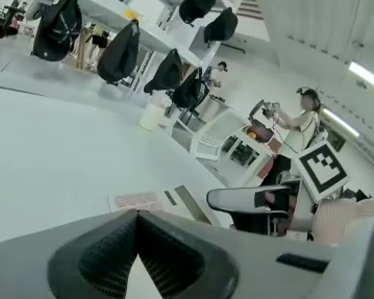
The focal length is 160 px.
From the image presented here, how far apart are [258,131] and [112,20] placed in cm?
187.5

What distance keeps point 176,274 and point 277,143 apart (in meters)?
4.44

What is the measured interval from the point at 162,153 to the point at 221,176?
2451mm

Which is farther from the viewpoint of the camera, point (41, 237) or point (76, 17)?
point (76, 17)

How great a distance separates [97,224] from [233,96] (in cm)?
474.7

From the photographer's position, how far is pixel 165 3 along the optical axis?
3.389 feet

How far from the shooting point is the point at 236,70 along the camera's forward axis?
4.28 m

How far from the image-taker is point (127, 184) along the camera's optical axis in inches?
10.22

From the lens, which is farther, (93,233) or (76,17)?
(76,17)

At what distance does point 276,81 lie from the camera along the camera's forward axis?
3.90 meters

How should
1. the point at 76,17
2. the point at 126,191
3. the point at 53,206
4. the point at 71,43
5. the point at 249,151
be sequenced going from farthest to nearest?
the point at 249,151 → the point at 71,43 → the point at 76,17 → the point at 126,191 → the point at 53,206

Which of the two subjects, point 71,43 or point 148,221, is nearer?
point 148,221

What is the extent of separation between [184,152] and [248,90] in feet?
14.16

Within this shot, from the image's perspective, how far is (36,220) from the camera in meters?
0.11

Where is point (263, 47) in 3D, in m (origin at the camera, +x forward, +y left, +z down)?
(3.543, -2.070, -2.423)

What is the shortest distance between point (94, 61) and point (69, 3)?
3526mm

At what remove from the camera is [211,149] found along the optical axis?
5.090 ft

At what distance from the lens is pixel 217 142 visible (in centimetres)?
158.4

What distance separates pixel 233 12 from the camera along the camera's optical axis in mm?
774

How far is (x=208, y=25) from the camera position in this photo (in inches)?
30.17

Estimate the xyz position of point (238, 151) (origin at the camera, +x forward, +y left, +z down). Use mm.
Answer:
(4277, -1334, 61)

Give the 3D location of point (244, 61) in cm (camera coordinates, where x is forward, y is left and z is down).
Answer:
(415.5, -171.3, -235.4)

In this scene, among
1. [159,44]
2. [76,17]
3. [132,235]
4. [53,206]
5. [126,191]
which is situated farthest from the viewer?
[159,44]
